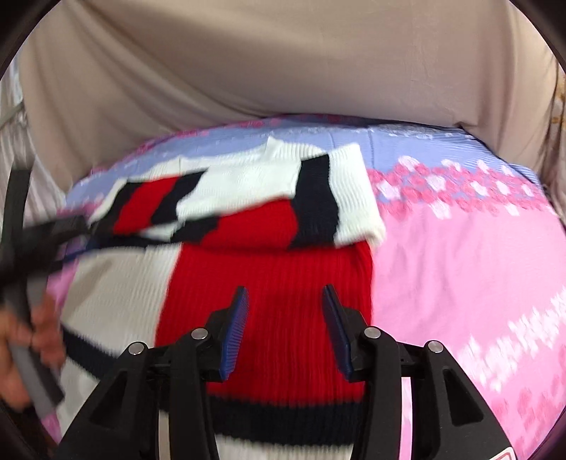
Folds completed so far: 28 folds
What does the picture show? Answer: It shows a partly folded red, black and white striped cloth item on a floral sheet, with black gripper jaws in front.
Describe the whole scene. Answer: A red, black and white striped piece of fabric, partly folded, lies on a pink and blue floral sheet. Tan fabric hangs behind it. Black gripper parts show at the bottom, and a blurry dark object is at the left edge.
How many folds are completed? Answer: 28 folds
Quick one: depth of the sweater seen at column 268, row 283? Answer: Approx. 20.6 cm
Say how far the bedsheet seen at column 460, row 255 is from the sweater seen at column 268, row 283. Answer: Approx. 23.2 cm
The big tan curtain seen at column 283, row 63 and the bedsheet seen at column 460, row 255: which one is nearer to the camera? Answer: The bedsheet
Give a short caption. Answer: Striped fabric being folded on a floral sheet.
